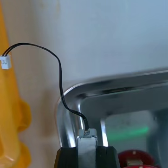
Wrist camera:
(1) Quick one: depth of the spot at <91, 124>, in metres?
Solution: 0.25
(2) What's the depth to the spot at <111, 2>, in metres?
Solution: 0.20
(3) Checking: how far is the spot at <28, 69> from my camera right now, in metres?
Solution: 0.23
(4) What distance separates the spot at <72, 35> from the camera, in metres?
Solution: 0.21
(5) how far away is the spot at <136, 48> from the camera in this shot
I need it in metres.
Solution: 0.22
